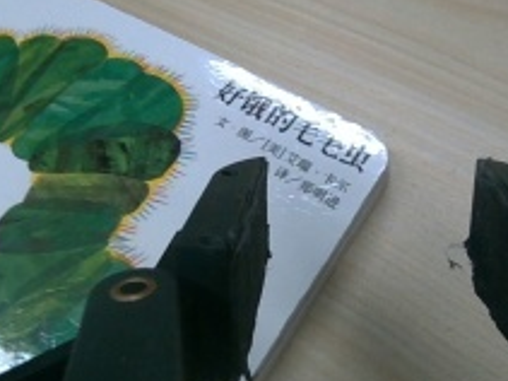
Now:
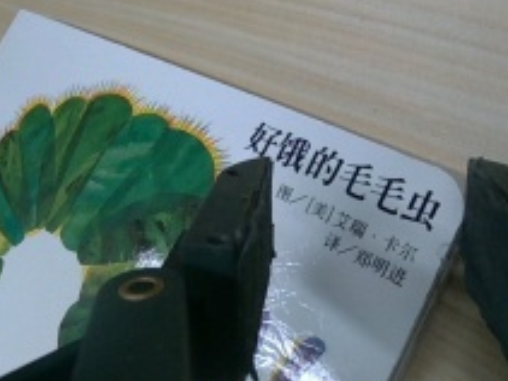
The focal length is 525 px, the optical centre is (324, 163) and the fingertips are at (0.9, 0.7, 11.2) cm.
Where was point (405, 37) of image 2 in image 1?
[366, 43]
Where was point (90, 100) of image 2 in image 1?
[63, 39]
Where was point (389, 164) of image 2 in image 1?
[336, 124]
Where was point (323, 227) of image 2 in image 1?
[275, 162]
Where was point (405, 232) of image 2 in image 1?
[341, 171]
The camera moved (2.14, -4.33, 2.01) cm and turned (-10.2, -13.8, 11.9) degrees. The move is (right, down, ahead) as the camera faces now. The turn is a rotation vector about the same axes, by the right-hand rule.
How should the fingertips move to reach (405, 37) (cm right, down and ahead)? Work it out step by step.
In image 1: (366, 43)
Lens distortion: small
Corrected for the turn = (366, 43) rotated by (10.2, 13.8, -11.9) degrees = (465, -90)
Disparity in y = -90 - 37 = -127 px
Pixels from centre = -90 - 163 = -253 px
Depth = (focal length * move down - pixels from centre * move ahead) / disparity = (525 * (-4.33) - (-253) * 2.01) / (-127) = (-2273.25 - (-508.53)) / (-127) = -1764.72 / (-127) = 13.9 cm
Right of the camera = (x - centre x) * depth / focal length = (405 - 324) * 13.9 / 525 = 2.1 cm
Down from the camera = (y - centre y) * depth / focal length = (37 - 163) * 13.9 / 525 = -3.3 cm
From the fingertips = (right, down, depth) - fingertips = (2.1, -3.3, 13.9) - (0.9, 0.7, 11.2) = (1.2, -4.0, 2.7) cm
Between the fingers? no
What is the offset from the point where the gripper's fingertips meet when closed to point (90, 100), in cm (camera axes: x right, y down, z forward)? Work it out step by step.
In image 1: (63, 39)
Lens distortion: small
Corrected for the turn = (63, 39) rotated by (10.2, 13.8, -11.9) degrees = (169, -5)
Disparity in y = -5 - 100 = -105 px
Pixels from centre = -5 - 163 = -168 px
Depth = (focal length * move down - pixels from centre * move ahead) / disparity = (525 * (-4.33) - (-168) * 2.01) / (-105) = (-2273.25 - (-337.68)) / (-105) = -1935.57 / (-105) = 18.4 cm
Right of the camera = (x - centre x) * depth / focal length = (90 - 324) * 18.4 / 525 = -8.2 cm
Down from the camera = (y - centre y) * depth / focal length = (100 - 163) * 18.4 / 525 = -2.2 cm
From the fingertips = (right, down, depth) - fingertips = (-8.2, -2.2, 18.4) - (0.9, 0.7, 11.2) = (-9.1, -2.9, 7.2) cm
Between the fingers? no
